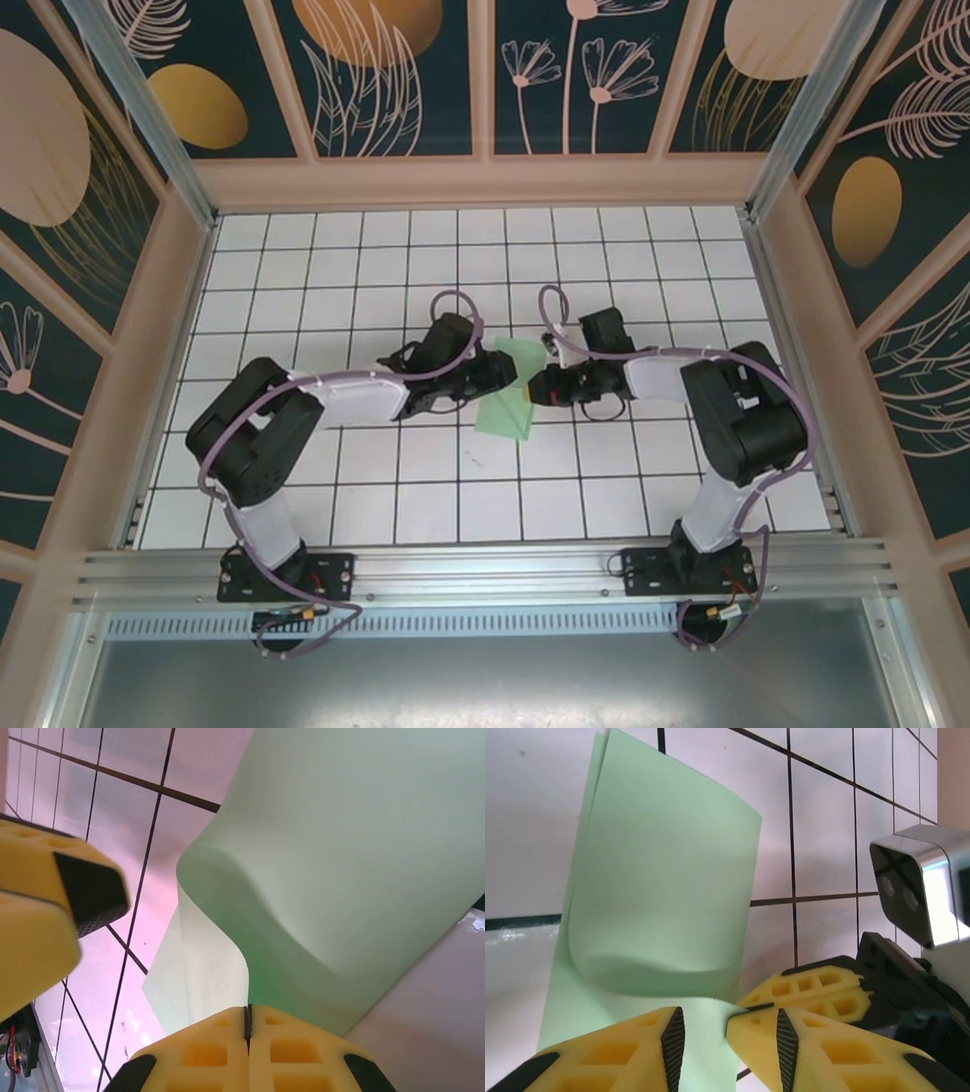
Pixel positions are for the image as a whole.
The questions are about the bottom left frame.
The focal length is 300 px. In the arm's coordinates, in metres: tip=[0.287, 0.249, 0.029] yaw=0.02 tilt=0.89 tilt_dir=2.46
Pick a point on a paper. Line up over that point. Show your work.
Paper: pixel (364, 864)
Going straight down, the gripper lands at: (284, 1011)
Error right in the image ~ 0.031 m
Error up in the image ~ 0.046 m
Image right, in the arm's axes = (cos(yaw), sin(yaw)) = (cos(0.02), sin(0.02)) = (1.000, 0.020)
Image up, in the arm's axes = (-sin(yaw), cos(yaw)) = (-0.020, 1.000)
Move = error right * image right + error up * image up = 0.031 * (1.000, 0.020) + 0.046 * (-0.020, 1.000) = (0.030, 0.047) m
Goal = tip + move = (0.287, 0.249) + (0.030, 0.047) = (0.317, 0.296) m
Distance to move = sqrt(0.030**2 + 0.047**2) = 0.056 m
Lined up before moving (within 0.02 m)? 0.056 >= 0.02, so no
